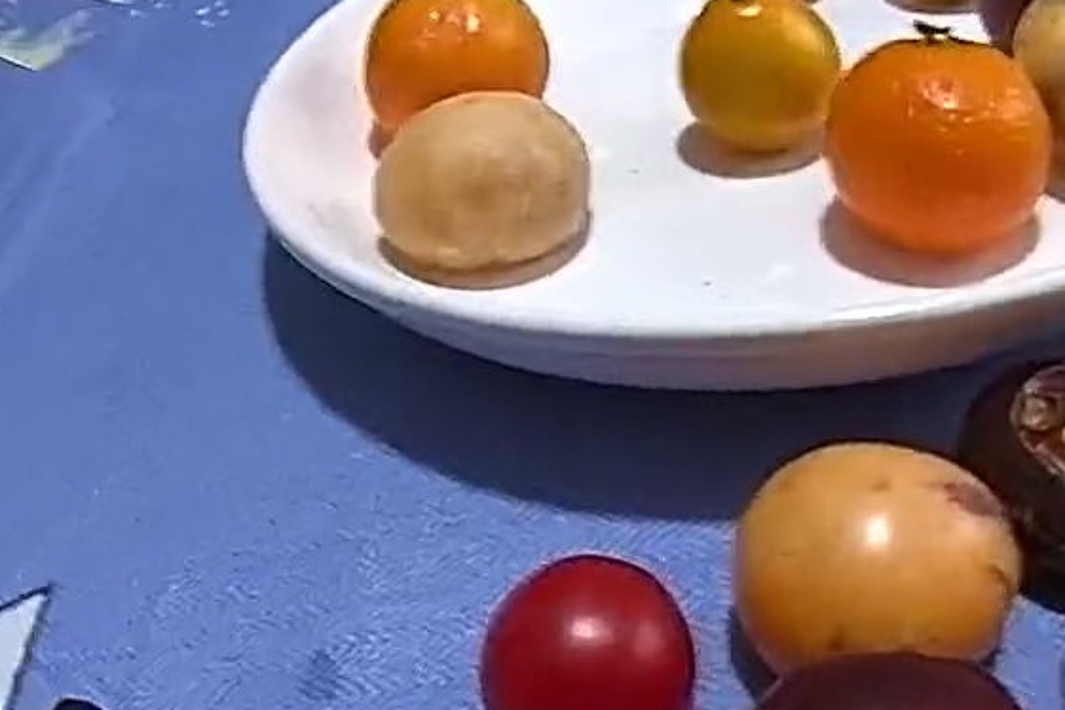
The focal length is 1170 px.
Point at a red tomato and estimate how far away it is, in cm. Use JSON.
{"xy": [583, 648], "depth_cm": 15.1}
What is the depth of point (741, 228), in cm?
24.8
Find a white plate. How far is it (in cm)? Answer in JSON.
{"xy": [699, 280], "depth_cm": 23.7}
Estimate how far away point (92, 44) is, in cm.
44.6
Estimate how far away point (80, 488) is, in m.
0.234
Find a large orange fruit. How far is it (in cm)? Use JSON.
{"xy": [942, 141], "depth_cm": 20.8}
